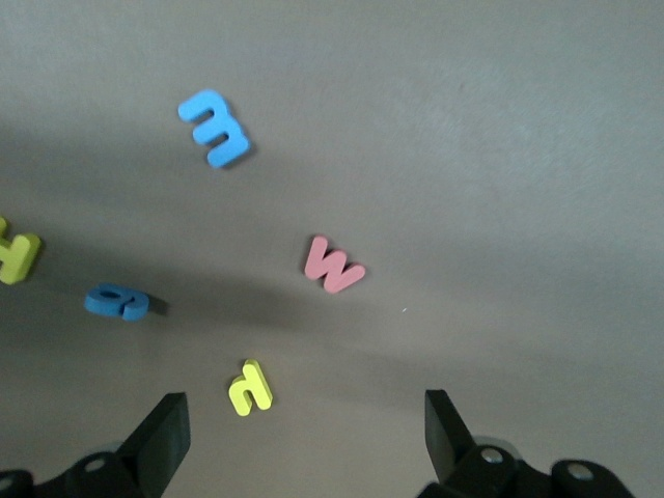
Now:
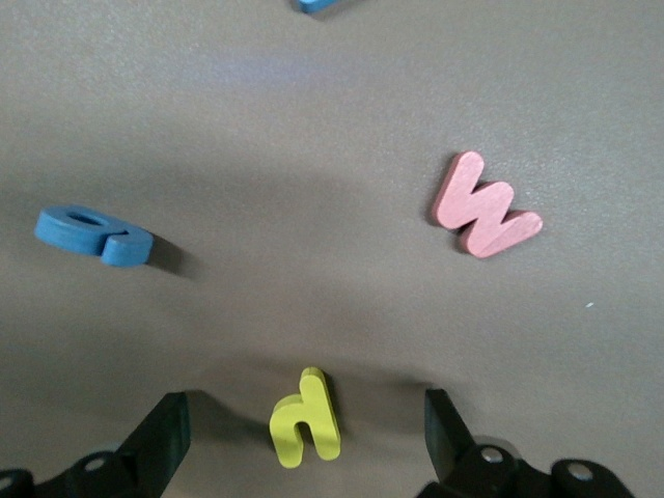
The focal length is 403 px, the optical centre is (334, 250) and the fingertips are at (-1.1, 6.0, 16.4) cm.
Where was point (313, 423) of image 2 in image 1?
[254, 390]
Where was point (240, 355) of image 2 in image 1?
[207, 356]
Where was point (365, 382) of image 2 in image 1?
[281, 363]
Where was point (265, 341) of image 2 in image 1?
[220, 347]
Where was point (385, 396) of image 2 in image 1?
[294, 370]
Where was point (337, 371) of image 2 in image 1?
[264, 358]
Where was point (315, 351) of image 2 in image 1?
[250, 349]
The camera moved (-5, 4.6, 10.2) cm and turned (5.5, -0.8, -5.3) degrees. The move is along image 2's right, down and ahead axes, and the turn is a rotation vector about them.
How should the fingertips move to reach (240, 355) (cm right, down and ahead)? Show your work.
Same point in image 1: (207, 356)
Lens distortion: small
Without the rotation = (207, 356) rotated by (-5.5, 0.8, 5.3) degrees = (198, 386)
Shift in x = 198 - 240 = -42 px
Pixels from centre = 198 - 334 = -136 px
Depth = (focal length · move right - pixels from centre · move ahead) / shift = (403 · (-5) - (-136) · 10.2) / (-42) = (-2015 - (-1387.2)) / (-42) = -627.8 / (-42) = 14.9 cm
Right of the camera = (x - centre x) · depth / focal length = (240 - 334) · 14.9 / 403 = -3.5 cm
Down from the camera = (y - centre y) · depth / focal length = (355 - 250) · 14.9 / 403 = 3.9 cm
From the fingertips = (right, down, depth) - fingertips = (-3.5, 3.9, 14.9) - (-1.1, 6.0, 16.4) = (-2.4, -2.1, -1.5) cm
Would closing now pinch that exact spot? no
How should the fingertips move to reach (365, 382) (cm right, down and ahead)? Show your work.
Same point in image 1: (281, 363)
Lens distortion: small
Without the rotation = (281, 363) rotated by (-5.5, 0.8, 5.3) degrees = (273, 400)
Shift in x = 273 - 365 = -92 px
Pixels from centre = 273 - 334 = -61 px
Depth = (focal length · move right - pixels from centre · move ahead) / shift = (403 · (-5) - (-61) · 10.2) / (-92) = (-2015 - (-622.2)) / (-92) = -1392.8 / (-92) = 15.1 cm
Right of the camera = (x - centre x) · depth / focal length = (365 - 334) · 15.1 / 403 = 1.2 cm
Down from the camera = (y - centre y) · depth / focal length = (382 - 250) · 15.1 / 403 = 4.9 cm
From the fingertips = (right, down, depth) - fingertips = (1.2, 4.9, 15.1) - (-1.1, 6.0, 16.4) = (2.3, -1.1, -1.3) cm
Would closing now pinch that exact spot? maybe
